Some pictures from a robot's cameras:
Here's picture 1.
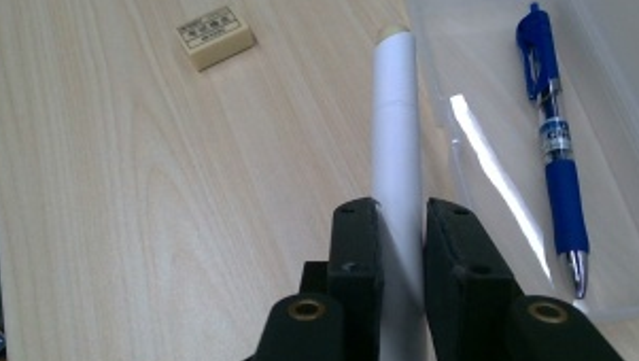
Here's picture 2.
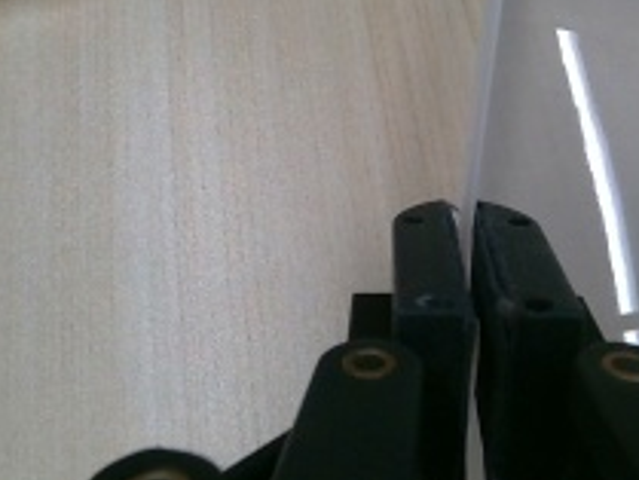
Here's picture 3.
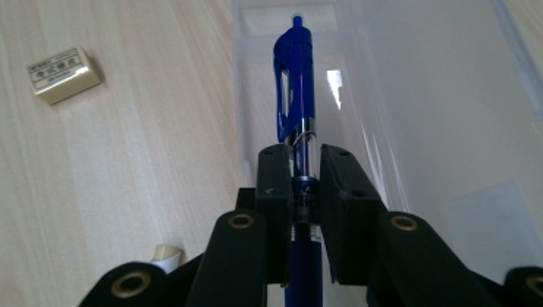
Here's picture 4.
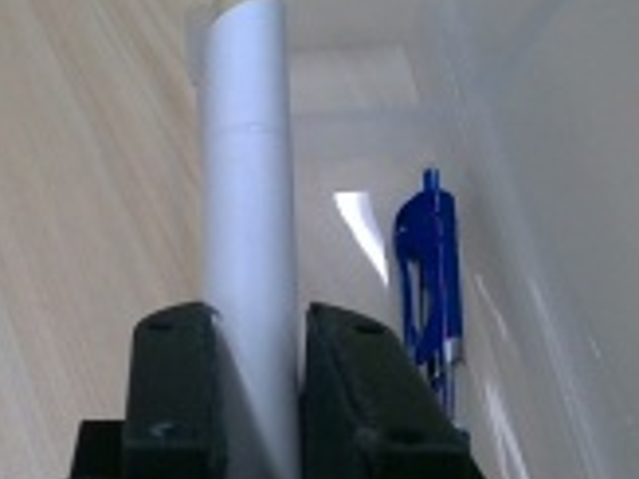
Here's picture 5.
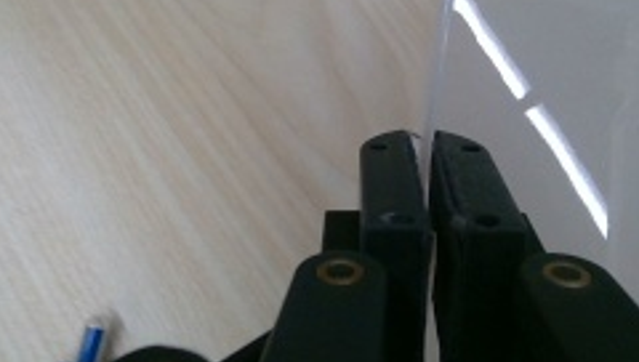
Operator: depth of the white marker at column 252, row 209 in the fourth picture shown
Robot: The white marker at column 252, row 209 in the fourth picture shown sits about 0.107 m away.
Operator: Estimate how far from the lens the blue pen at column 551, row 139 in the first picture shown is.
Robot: The camera is 0.184 m from the blue pen at column 551, row 139 in the first picture shown.
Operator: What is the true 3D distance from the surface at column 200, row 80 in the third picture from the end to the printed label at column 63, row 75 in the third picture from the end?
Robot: About 0.074 m apart.
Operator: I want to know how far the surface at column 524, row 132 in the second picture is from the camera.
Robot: About 0.123 m from the camera.
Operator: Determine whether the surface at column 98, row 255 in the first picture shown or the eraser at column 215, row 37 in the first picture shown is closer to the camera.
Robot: It looks like the surface at column 98, row 255 in the first picture shown is nearer.
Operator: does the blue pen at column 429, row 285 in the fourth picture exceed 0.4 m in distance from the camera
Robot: nope
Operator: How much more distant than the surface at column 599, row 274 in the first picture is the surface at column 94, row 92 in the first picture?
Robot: Approximately 0.073 m.
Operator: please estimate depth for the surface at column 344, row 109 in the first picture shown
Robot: 0.216 m from the camera.
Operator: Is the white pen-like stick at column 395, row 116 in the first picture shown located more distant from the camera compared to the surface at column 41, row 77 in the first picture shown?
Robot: nope
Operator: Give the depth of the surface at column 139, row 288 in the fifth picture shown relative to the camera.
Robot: Its depth is about 0.155 m.
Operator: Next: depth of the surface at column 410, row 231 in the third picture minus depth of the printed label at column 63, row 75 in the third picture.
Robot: Just about -0.110 m.
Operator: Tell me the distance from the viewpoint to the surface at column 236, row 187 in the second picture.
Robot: It's roughly 0.127 m from the lens.
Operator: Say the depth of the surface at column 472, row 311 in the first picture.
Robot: Approximately 0.068 m.
